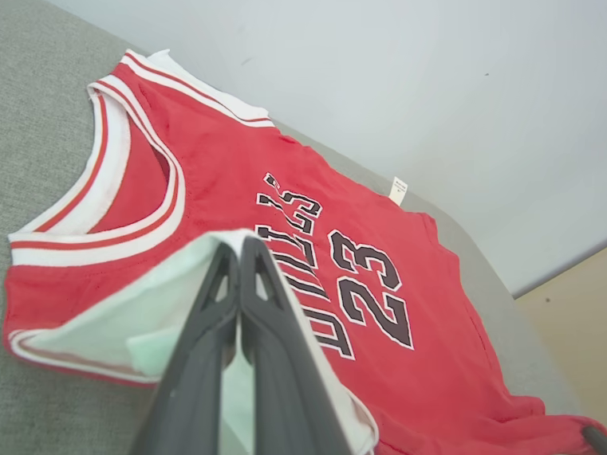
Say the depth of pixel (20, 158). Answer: The scene depth at pixel (20, 158) is 187 millimeters.
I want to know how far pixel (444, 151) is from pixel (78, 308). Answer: Going straight from pixel (444, 151) to pixel (78, 308) covers 808 millimeters.
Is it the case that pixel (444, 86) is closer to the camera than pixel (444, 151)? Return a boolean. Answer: true
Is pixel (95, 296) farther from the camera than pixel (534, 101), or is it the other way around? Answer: Comparing how far pixel (95, 296) and pixel (534, 101) are from the camera, the farther is pixel (534, 101).
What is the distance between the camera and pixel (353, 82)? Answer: Relative to the camera, pixel (353, 82) sits at a depth of 670 millimeters.
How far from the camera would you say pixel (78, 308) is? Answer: Pixel (78, 308) appears at a camera distance of 160 millimeters.
